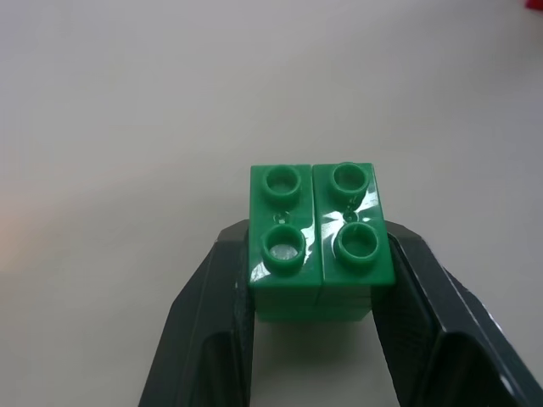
[request] How far back from the lens is the green cube located at (321,241)?
[reply] 3.0 inches
